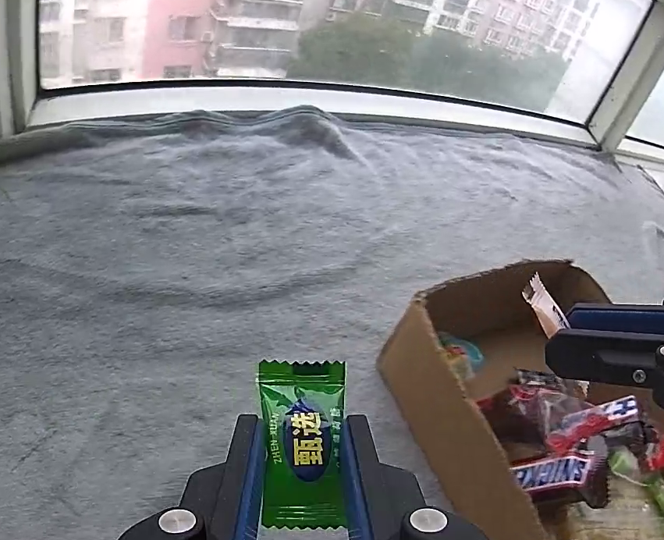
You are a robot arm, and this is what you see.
Input: Give the depth of the cardboard box near (437, 404) relative to the camera. Give it in cm. No need to be exact. Say it as you would aloud.
Output: twenty-four centimetres
Input: Give the depth of the green candy wrapper near (302, 447) relative to the camera. Give it in cm. No need to be exact. Say it as you would aloud.
Output: eleven centimetres
Input: Give the depth of the surface at (259, 157) relative to the camera. Give it in cm. No need to be exact. Say it as you would aloud.
Output: forty-one centimetres
Input: Give the depth of the surface at (380, 449) relative to the camera. Give it in cm. No need to be exact. Say it as you would aloud.
Output: twenty-five centimetres
Input: Give the depth of the grey blanket near (156, 256) relative to the camera. Give it in cm. No need to be exact. Say it as you would aloud.
Output: thirty centimetres
Input: Give the depth of the surface at (463, 400) relative to the camera. Give it in cm. No need to be exact. Say it as you would aloud.
Output: twenty-two centimetres
Input: Looking at this photo, is the surface at (496, 104) or the surface at (376, 60) farther from where the picture was taken?
Output: the surface at (496, 104)
